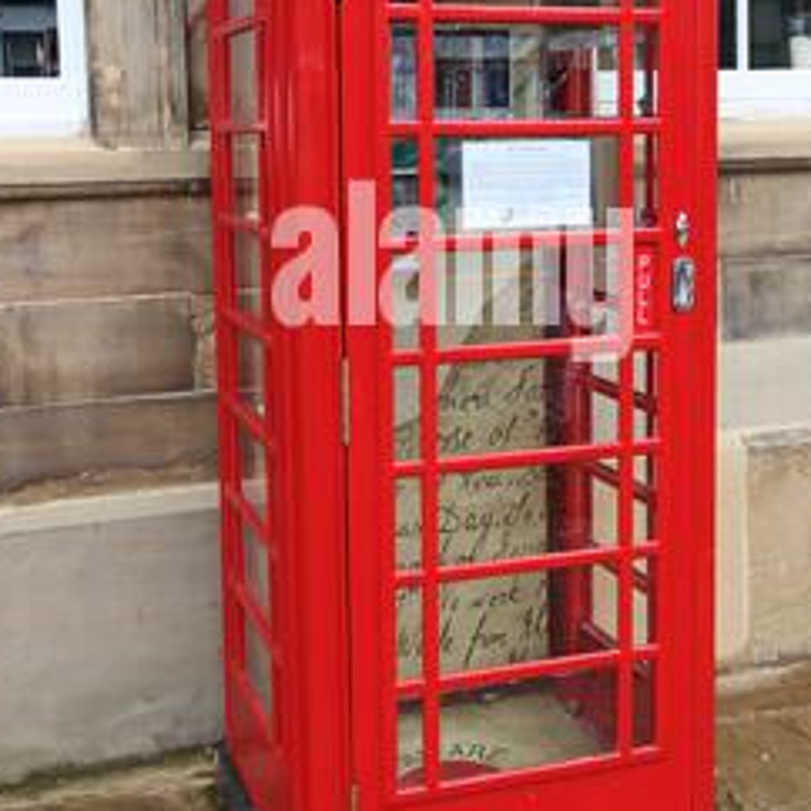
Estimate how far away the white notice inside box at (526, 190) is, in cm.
285.4
